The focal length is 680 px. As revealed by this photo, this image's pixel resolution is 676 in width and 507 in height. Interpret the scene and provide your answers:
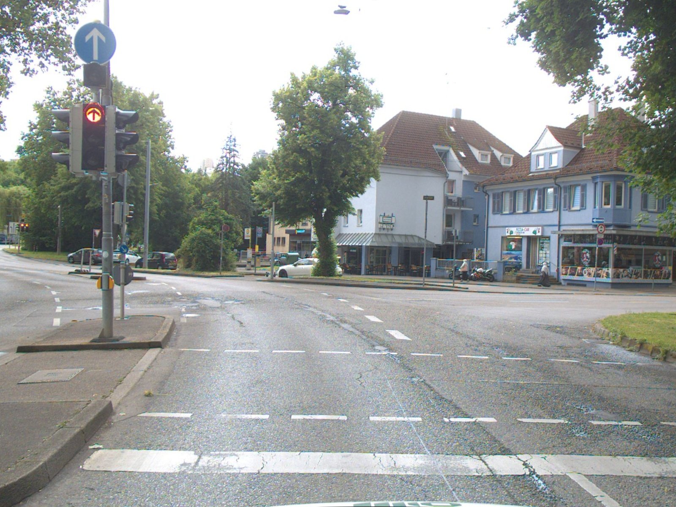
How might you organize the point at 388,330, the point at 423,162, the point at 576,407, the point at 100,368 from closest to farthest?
1. the point at 576,407
2. the point at 100,368
3. the point at 388,330
4. the point at 423,162

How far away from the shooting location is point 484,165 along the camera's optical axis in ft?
202

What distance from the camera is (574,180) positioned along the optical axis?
4581 cm

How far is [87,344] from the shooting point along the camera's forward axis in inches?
406

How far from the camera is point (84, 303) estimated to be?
62.8ft

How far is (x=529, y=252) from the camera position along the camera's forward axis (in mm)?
50172

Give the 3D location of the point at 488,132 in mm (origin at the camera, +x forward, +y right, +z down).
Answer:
(66424, 14782, -11389)

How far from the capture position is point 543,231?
48.5 meters

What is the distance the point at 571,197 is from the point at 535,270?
227 inches

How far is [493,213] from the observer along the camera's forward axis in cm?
5389

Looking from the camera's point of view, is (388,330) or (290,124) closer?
(388,330)

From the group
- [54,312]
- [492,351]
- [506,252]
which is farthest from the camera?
[506,252]

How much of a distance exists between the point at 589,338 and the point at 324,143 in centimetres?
2162

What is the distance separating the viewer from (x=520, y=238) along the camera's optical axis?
55108 mm

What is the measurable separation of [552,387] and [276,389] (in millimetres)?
3204

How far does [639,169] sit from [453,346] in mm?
6809

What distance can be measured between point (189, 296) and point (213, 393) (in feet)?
50.8

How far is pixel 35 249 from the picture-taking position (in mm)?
81005

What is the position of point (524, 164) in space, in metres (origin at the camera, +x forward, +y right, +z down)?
(52.99, 14.64, -6.71)

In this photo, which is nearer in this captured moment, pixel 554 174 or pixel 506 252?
pixel 554 174

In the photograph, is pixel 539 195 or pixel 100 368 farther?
pixel 539 195

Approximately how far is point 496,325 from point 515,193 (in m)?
37.9

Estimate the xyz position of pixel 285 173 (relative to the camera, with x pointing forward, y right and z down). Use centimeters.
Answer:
(3546, -270, -392)
